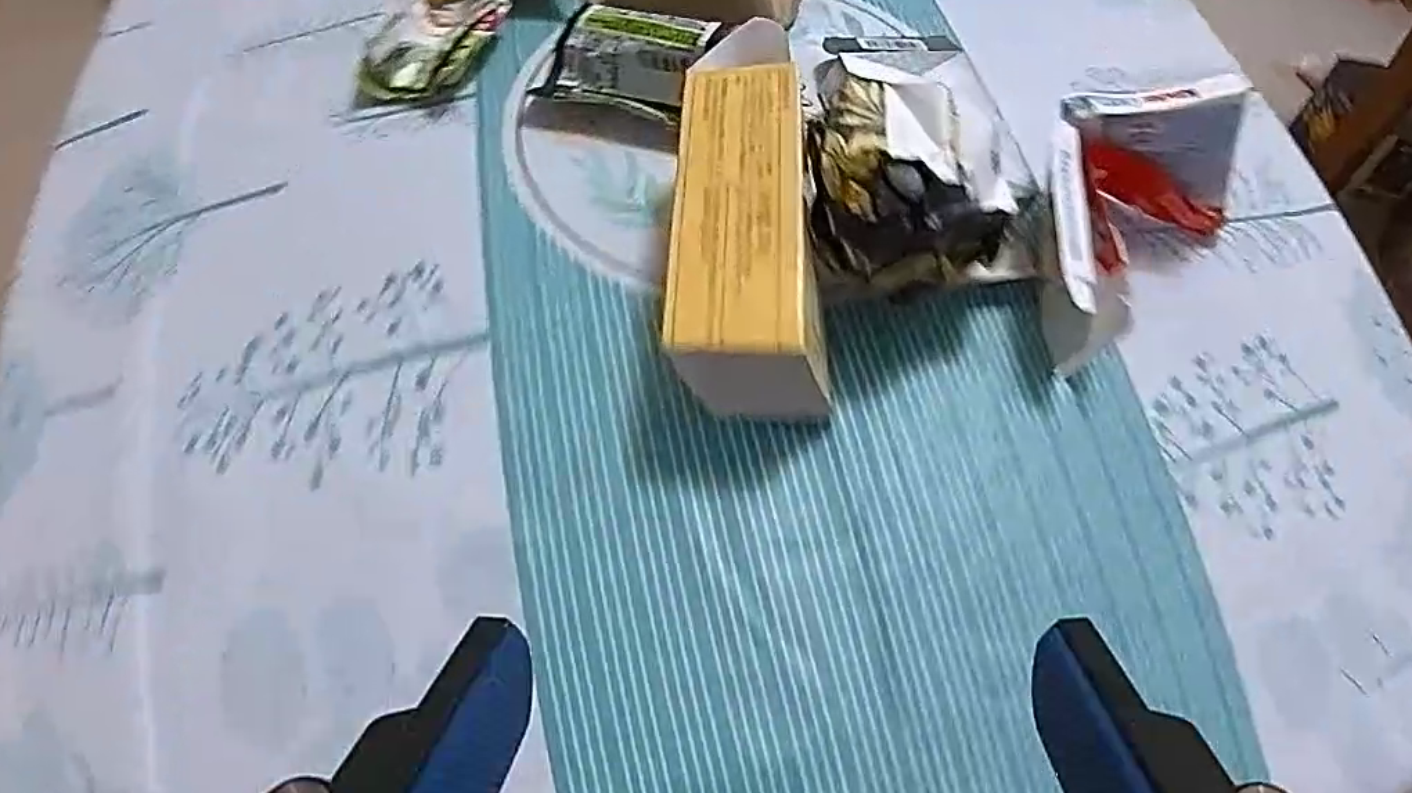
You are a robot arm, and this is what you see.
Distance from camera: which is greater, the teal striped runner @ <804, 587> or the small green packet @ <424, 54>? The small green packet.
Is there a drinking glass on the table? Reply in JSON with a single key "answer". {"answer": "no"}
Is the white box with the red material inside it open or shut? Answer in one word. Open
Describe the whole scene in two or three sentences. A table is covered with a pale, plant-patterned cloth that has a teal striped band running along it. Toward the far end are a yellow-orange carton, some crumpled packets and a white box with something red in it. Two dark blue and black gripper fingers reach in from the bottom edge.
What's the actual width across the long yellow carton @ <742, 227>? 1.6 inches.
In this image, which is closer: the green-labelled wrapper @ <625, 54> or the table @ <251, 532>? The table.
